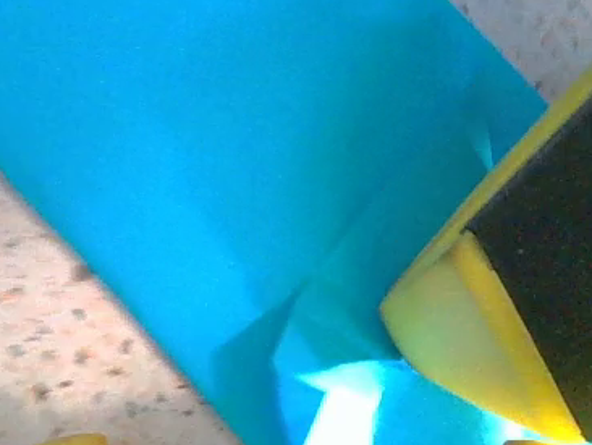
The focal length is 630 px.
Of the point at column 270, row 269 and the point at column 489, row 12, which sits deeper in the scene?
The point at column 489, row 12.

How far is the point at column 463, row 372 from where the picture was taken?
4.1 in.

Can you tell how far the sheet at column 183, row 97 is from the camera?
5.1 in.

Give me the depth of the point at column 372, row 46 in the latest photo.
5.5 in.

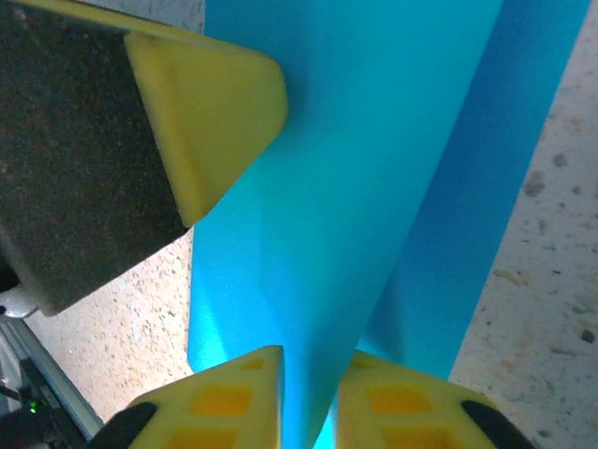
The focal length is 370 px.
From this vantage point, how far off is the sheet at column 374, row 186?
3.3 in.

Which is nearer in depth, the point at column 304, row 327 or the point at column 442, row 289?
The point at column 442, row 289.

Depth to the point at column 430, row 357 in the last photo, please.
3.3 in.

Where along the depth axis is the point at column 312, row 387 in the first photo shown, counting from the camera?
4.7 in.

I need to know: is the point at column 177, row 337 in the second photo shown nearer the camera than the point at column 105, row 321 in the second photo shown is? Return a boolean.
True

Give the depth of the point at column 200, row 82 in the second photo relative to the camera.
2.6 in.

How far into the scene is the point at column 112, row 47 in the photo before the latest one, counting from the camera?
5.1 in.

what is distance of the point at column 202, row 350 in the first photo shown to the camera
4.7 in.

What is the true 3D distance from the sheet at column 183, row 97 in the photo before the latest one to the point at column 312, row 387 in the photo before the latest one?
2.5 in.

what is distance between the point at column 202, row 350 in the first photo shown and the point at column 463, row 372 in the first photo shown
1.9 in.

